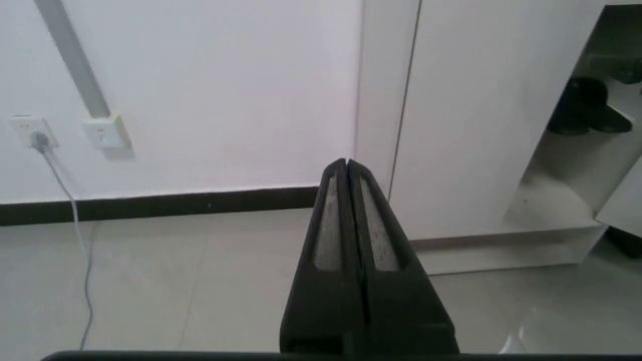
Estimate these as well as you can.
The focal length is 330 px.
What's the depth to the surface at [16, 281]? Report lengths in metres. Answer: The depth is 0.678 m.
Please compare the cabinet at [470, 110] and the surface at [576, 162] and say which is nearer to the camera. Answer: That would be the cabinet at [470, 110].
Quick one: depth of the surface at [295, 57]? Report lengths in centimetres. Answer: 61.9 cm from the camera.
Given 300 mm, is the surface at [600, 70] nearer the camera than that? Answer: No
